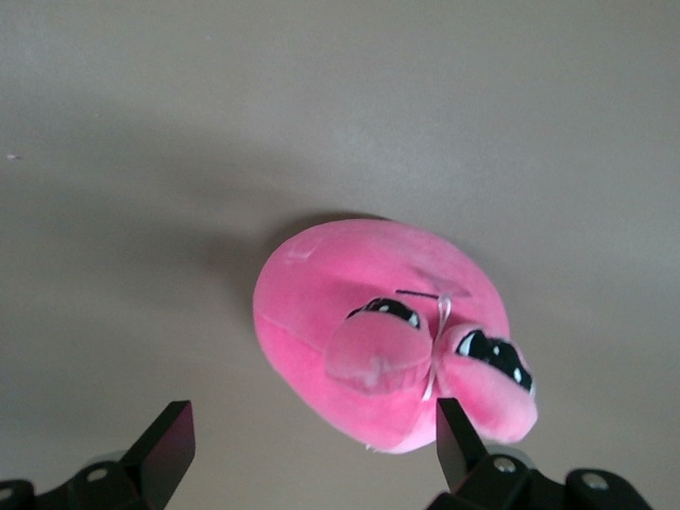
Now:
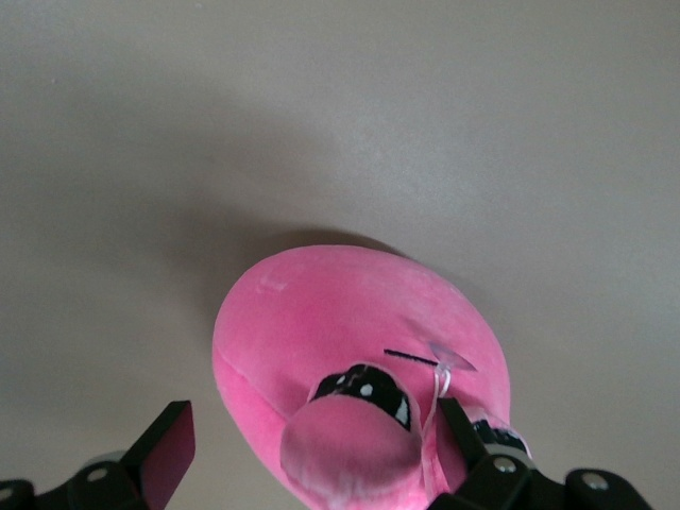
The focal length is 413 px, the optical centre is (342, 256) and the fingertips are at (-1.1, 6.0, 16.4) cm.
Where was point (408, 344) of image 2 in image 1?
[414, 284]
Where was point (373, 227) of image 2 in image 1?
[375, 205]
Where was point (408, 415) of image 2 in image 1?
[418, 321]
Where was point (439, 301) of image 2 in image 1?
[437, 252]
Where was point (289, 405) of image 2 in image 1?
[325, 342]
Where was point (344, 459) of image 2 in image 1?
[372, 349]
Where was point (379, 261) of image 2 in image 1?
[383, 227]
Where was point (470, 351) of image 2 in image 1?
[467, 288]
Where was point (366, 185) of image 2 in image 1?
[364, 170]
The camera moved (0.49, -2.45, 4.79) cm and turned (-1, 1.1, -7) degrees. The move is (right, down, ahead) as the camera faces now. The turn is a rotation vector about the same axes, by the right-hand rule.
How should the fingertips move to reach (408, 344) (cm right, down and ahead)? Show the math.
Match in image 1: (414, 284)
Lens distortion: small
With the camera's turn undone = (414, 284) rotated by (1, -1.1, 7) degrees = (402, 285)
Parallax in y = 285 - 344 = -59 px
Pixels from centre = 285 - 256 = 29 px
Depth = (focal length * move down - pixels from centre * move ahead) / parallax = (413 * (-2.45) - 29 * 4.79) / (-59) = (-1011.85 - 138.91) / (-59) = -1150.76 / (-59) = 19.5 cm
Right of the camera = (x - centre x) * depth / focal length = (408 - 342) * 19.5 / 413 = 3.1 cm
Down from the camera = (y - centre y) * depth / focal length = (344 - 256) * 19.5 / 413 = 4.2 cm
Offset = (right, down, depth) - fingertips = (3.1, 4.2, 19.5) - (-1.1, 6.0, 16.4) = (4.2, -1.8, 3.1) cm
Would closing now pinch that exact spot? no
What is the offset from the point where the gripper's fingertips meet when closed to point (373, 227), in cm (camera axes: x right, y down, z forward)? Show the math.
Match in image 1: (375, 205)
Lens distortion: small
With the camera's turn undone = (375, 205) rotated by (1, -1.1, 7) degrees = (374, 202)
Parallax in y = 202 - 227 = -25 px
Pixels from centre = 202 - 256 = -54 px
Depth = (focal length * move down - pixels from centre * move ahead) / parallax = (413 * (-2.45) - (-54) * 4.79) / (-25) = (-1011.85 - (-258.66)) / (-25) = -753.19 / (-25) = 30.1 cm
Right of the camera = (x - centre x) * depth / focal length = (373 - 342) * 30.1 / 413 = 2.3 cm
Down from the camera = (y - centre y) * depth / focal length = (227 - 256) * 30.1 / 413 = -2.1 cm
Offset = (right, down, depth) - fingertips = (2.3, -2.1, 30.1) - (-1.1, 6.0, 16.4) = (3.4, -8.1, 13.7) cm
Would closing now pinch that exact spot? no
